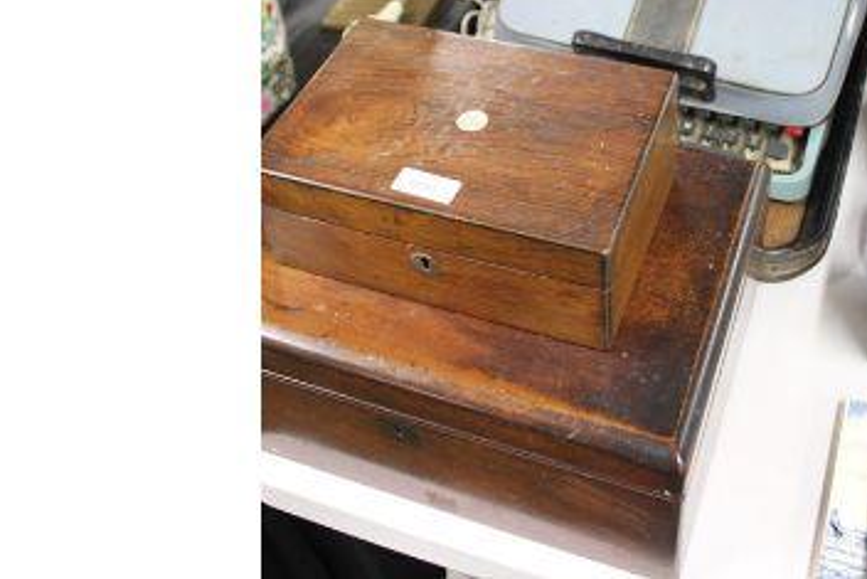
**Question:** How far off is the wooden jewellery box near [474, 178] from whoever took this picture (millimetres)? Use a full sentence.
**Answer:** The wooden jewellery box near [474, 178] lies at roughly 1128 mm from the camera.

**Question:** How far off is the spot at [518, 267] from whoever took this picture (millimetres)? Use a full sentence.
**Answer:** The spot at [518, 267] lies at roughly 1114 mm from the camera.

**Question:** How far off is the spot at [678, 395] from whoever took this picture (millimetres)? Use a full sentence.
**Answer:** The spot at [678, 395] lies at roughly 1119 mm from the camera.

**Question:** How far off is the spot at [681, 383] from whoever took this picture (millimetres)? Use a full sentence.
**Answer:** The spot at [681, 383] lies at roughly 1125 mm from the camera.

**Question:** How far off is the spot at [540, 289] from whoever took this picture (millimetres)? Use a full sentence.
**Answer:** The spot at [540, 289] lies at roughly 1123 mm from the camera.

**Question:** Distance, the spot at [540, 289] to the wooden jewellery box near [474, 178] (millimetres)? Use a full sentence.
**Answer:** The direct distance between the spot at [540, 289] and the wooden jewellery box near [474, 178] works out to 94 mm.

